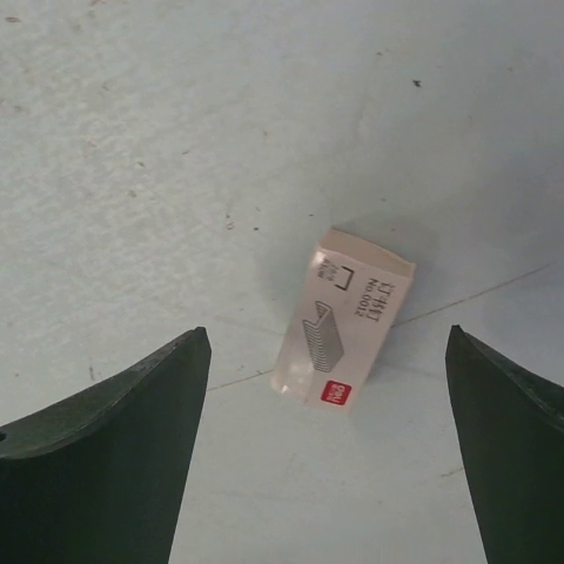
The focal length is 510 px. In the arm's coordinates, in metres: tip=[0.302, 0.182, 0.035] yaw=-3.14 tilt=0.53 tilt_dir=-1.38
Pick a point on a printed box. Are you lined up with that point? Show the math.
Printed box: pixel (347, 319)
Spot straight below the gripper: (327, 329)
Offset right in the picture ~ 0.006 m
Offset up in the picture ~ 0.003 m
Picture right, in the arm's axes = (cos(yaw), sin(yaw)) = (cos(-3.14), sin(-3.14)) = (-1.000, -0.002)
Picture up, in the arm's axes = (-sin(yaw), cos(yaw)) = (0.002, -1.000)
Move = offset right * picture right + offset up * picture up = 0.006 * (-1.000, -0.002) + 0.003 * (0.002, -1.000) = (-0.006, -0.003) m
New position = tip + move = (0.302, 0.182) + (-0.006, -0.003) = (0.296, 0.179) m
Distance to move = sqrt((-0.006)**2 + (-0.003)**2) = 0.007 m
Lined up (within 0.02 m)? 0.007 < 0.02, so yes
